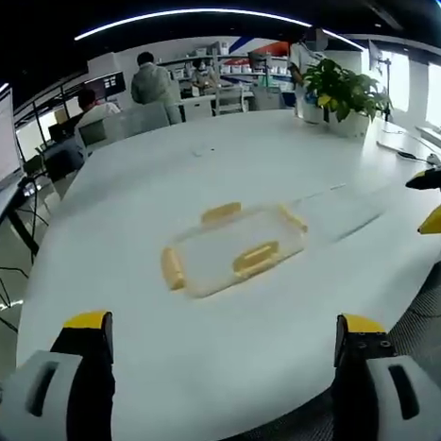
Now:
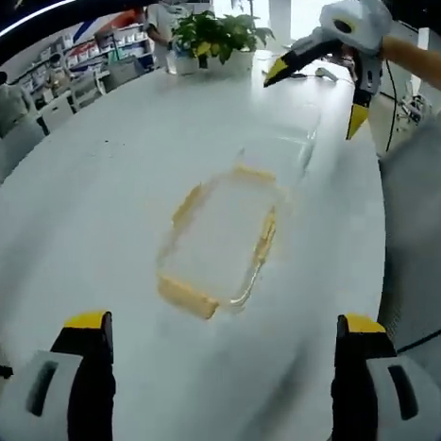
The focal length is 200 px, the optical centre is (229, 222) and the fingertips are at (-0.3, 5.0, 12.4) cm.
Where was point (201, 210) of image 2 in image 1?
[230, 223]
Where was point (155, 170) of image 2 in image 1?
[224, 183]
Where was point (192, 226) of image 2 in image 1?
[214, 231]
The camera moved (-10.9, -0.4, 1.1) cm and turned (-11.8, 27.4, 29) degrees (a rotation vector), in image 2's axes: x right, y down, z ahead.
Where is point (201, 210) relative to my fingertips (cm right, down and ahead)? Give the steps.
Match in image 1: (230, 223)
Lens distortion: small
Corrected for the turn = (230, 223) rotated by (11.8, -27.4, -29) degrees = (119, 206)
Shift in x = 119 - 201 = -82 px
Pixels from centre = 119 - 229 = -110 px
Depth = (focal length × move right - pixels from centre × move ahead) / shift = (200 × (-10.9) - (-110) × 1.1) / (-82) = (-2180 - (-121)) / (-82) = -2059 / (-82) = 25.1 cm
Right of the camera = (x - centre x) × depth / focal length = (201 - 229) × 25.1 / 200 = -3.5 cm
Down from the camera = (y - centre y) × depth / focal length = (210 - 222) × 25.1 / 200 = -1.5 cm
Offset = (right, down, depth) - fingertips = (-3.5, -1.5, 25.1) - (-0.3, 5.0, 12.4) = (-3.2, -6.5, 12.7) cm
If I closed now, would that point be between the fingertips? no
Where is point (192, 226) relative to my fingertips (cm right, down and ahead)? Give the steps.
Match in image 1: (214, 231)
Lens distortion: small
Corrected for the turn = (214, 231) rotated by (11.8, -27.4, -29) degrees = (106, 223)
Shift in x = 106 - 192 = -86 px
Pixels from centre = 106 - 229 = -123 px
Depth = (focal length × move right - pixels from centre × move ahead) / shift = (200 × (-10.9) - (-123) × 1.1) / (-86) = (-2180 - (-135.3)) / (-86) = -2044.7 / (-86) = 23.8 cm
Right of the camera = (x - centre x) × depth / focal length = (192 - 229) × 23.8 / 200 = -4.4 cm
Down from the camera = (y - centre y) × depth / focal length = (226 - 222) × 23.8 / 200 = 0.5 cm
Offset = (right, down, depth) - fingertips = (-4.4, 0.5, 23.8) - (-0.3, 5.0, 12.4) = (-4.1, -4.5, 11.4) cm
If I closed now, would that point be between the fingertips? no
